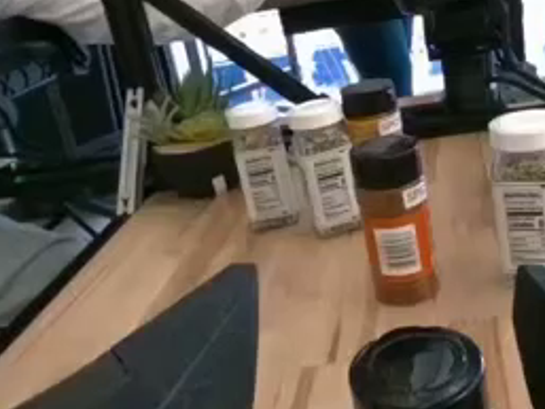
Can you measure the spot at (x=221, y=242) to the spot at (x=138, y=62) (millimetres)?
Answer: 244 millimetres
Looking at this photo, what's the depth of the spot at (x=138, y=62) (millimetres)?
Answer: 725 millimetres
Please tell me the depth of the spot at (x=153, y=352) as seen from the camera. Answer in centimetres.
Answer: 7.6 centimetres
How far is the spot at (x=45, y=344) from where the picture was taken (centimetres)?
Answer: 49.8 centimetres
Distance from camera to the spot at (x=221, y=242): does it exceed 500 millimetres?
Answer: yes
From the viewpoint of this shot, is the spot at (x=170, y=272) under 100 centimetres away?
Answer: yes
